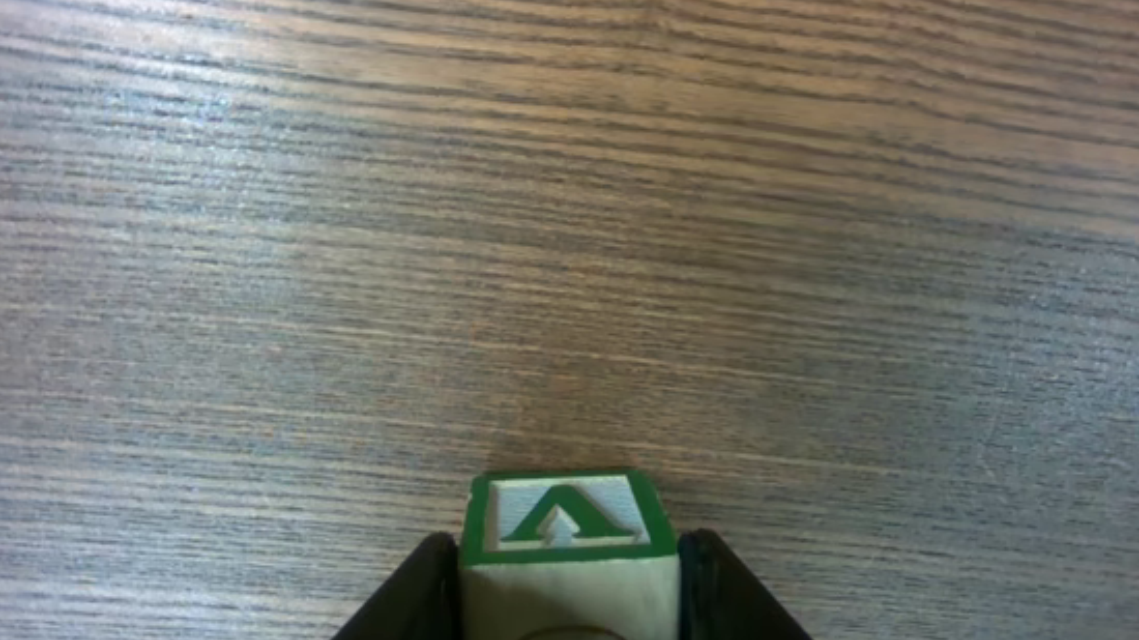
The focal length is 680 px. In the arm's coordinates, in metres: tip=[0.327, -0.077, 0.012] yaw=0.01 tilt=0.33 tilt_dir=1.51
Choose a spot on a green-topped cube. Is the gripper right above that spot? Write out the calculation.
Green-topped cube: at (572, 591)
Going straight down, the gripper lands at: (567, 568)
Error right in the picture ≈ 0.001 m
Error up in the picture ≈ 0.002 m
Picture right, in the arm's axes = (cos(yaw), sin(yaw)) = (cos(0.01), sin(0.01)) = (1.000, 0.010)
Picture up, in the arm's axes = (-sin(yaw), cos(yaw)) = (-0.010, 1.000)
Move = error right × picture right + error up × picture up = 0.001 × (1.000, 0.010) + 0.002 × (-0.010, 1.000) = (0.001, 0.002) m
New position = tip + move = (0.327, -0.077) + (0.001, 0.002) = (0.328, -0.075) m
Length of the move = √(0.001² + 0.002²) = 0.002 m
Lined up (within 0.02 m)? 0.002 < 0.02, so yes
